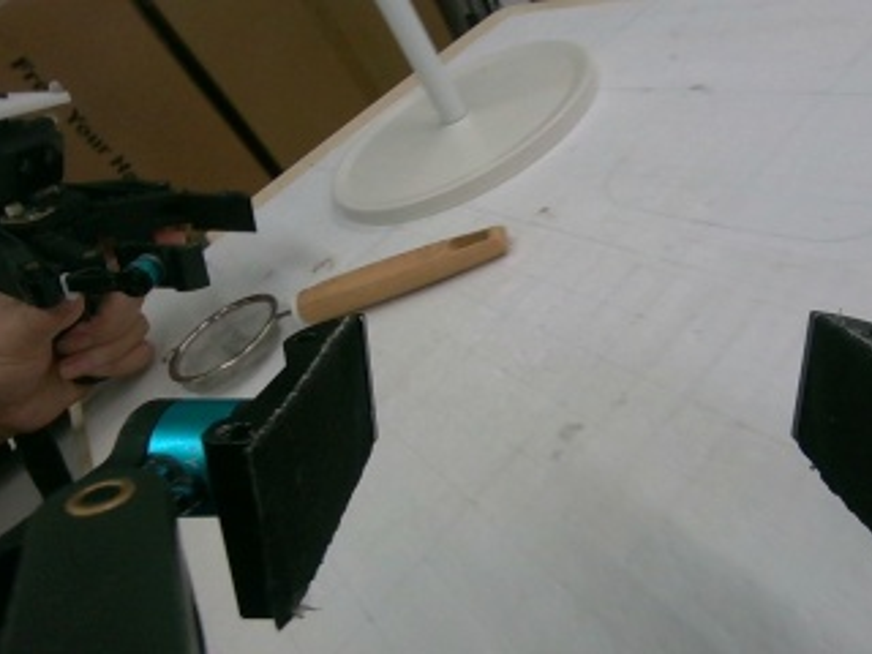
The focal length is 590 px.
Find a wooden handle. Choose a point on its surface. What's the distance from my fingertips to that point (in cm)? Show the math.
Where the fingertips would meet: pixel (569, 360), depth ≈ 11.2 cm
Wooden handle: pixel (396, 276), depth ≈ 30.5 cm
Ahead = object depth − fingertip depth = 30.5 − 11.2 = 19.3 cm
Right of the fingertips ≈ -7.4 cm
Down from the fingertips ≈ -3.2 cm
Total distance = √(ahead² + right² + down²) = √(19.3² + (-7.4)² + (-3.2)²) = 20.9 cm
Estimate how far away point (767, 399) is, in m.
0.185
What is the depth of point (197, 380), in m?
0.336
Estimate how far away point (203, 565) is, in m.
0.238
